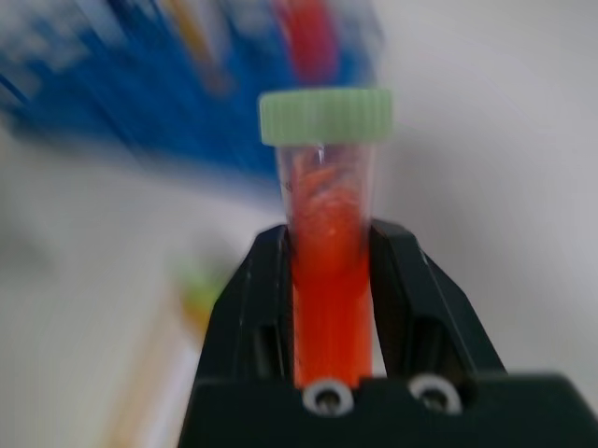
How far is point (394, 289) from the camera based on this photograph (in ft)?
0.244

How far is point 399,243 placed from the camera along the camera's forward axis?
0.085m

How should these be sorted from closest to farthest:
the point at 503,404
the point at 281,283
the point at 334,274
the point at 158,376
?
the point at 503,404, the point at 281,283, the point at 334,274, the point at 158,376

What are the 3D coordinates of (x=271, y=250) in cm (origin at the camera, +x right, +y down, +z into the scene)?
(-0.6, 0.6, 8.8)

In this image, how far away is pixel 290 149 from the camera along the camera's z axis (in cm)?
8.8

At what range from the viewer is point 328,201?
0.089 m

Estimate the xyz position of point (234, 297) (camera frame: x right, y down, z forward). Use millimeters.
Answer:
(-12, 14, 73)

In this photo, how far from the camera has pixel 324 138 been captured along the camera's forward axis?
3.26 inches

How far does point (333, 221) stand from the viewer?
9.1 cm

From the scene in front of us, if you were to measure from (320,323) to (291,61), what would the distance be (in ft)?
0.536

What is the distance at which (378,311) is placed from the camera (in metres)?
0.092

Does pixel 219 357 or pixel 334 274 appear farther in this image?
pixel 334 274

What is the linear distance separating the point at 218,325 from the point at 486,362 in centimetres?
4.7

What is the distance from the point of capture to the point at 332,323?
103 millimetres

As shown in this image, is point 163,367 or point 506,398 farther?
point 163,367

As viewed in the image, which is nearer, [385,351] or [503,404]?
[503,404]

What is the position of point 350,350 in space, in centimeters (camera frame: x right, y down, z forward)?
(1.6, 3.7, 10.7)

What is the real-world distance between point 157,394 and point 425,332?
16.8cm

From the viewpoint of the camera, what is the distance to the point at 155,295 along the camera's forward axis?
0.208 m

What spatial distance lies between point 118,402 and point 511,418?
0.637 ft

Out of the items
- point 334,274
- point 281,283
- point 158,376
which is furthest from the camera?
point 158,376

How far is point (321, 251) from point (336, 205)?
0.013m

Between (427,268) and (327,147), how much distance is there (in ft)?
0.111
